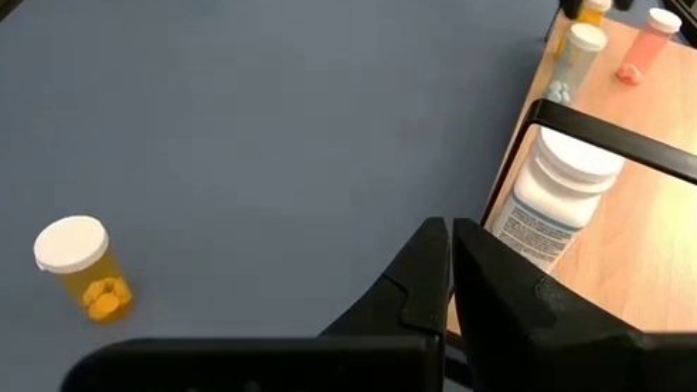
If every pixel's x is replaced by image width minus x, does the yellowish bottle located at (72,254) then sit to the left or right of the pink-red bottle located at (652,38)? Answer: right
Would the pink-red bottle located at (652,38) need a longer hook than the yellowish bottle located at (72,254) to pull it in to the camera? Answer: yes
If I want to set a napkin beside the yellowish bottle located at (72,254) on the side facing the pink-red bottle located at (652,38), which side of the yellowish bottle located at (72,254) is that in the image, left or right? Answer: right
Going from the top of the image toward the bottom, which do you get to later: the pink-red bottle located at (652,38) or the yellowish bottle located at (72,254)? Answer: the yellowish bottle
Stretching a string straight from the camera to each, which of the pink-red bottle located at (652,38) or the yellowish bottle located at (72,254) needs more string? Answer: the pink-red bottle
